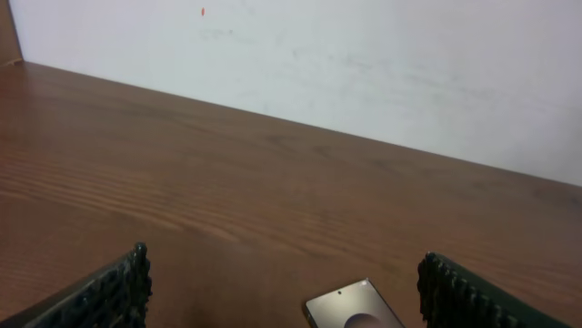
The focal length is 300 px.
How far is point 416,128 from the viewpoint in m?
0.619

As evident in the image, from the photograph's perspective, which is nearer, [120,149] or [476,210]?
[120,149]

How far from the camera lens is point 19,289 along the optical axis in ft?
0.744

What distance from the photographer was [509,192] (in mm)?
561

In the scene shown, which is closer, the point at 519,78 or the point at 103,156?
the point at 103,156

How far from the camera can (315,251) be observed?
329 millimetres

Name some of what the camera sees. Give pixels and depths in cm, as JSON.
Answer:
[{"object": "white wall", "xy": [364, 64], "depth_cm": 55.7}]

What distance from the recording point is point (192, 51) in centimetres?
55.7

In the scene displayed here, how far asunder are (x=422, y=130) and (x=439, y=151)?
0.223ft

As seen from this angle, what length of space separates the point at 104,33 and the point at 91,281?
0.628 meters

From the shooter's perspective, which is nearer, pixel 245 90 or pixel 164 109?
pixel 164 109

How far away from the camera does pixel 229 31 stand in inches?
21.16

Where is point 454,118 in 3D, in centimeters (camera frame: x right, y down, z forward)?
(33.1, -9.4, 60.5)

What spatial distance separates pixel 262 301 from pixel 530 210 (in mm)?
522

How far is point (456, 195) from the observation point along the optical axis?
506 millimetres

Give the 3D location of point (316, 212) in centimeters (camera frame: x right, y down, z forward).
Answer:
(3.1, 6.3, 38.5)

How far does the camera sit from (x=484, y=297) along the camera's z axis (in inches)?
2.58

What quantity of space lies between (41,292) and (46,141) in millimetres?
239
